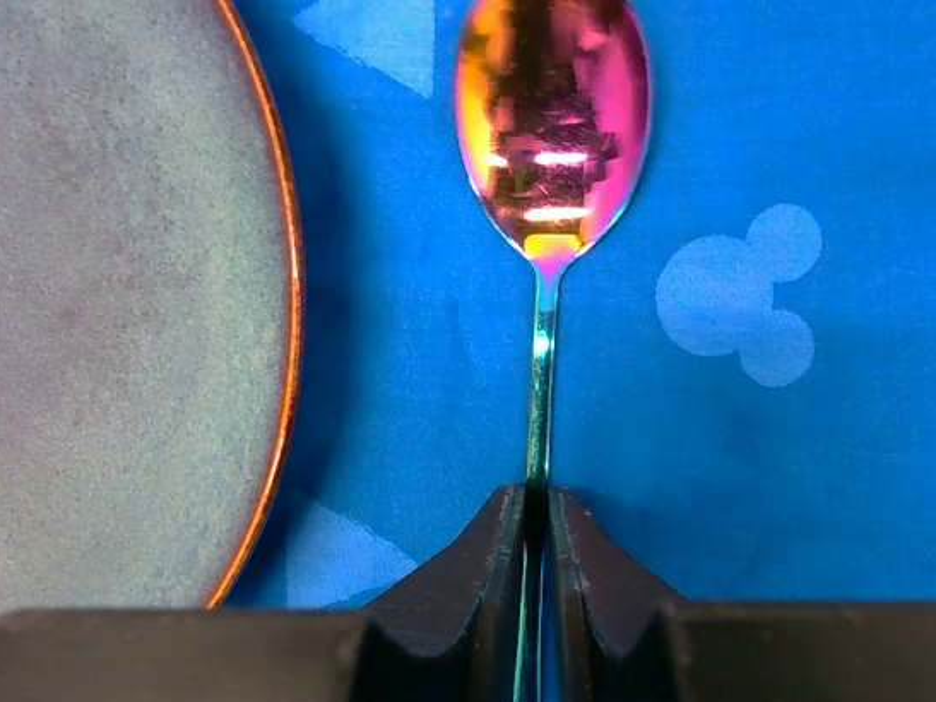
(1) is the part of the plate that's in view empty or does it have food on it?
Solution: it's empty
(2) how far to the blue cloth placemat @ column 849, row 206 from the fingertips
I need it in millimetres. Leave out the unit.
Solution: 88
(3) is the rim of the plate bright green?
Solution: no, it's orange-brown
(4) With respect to the TCP, which is closer, the point @ column 113, row 291 or the iridescent metal spoon @ column 550, row 129?
Solution: iridescent metal spoon
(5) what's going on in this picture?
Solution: a dark gripper is around the handle of a shiny rainbow-coloured spoon on a blue surface with paler shapes, next to a greyish plate.
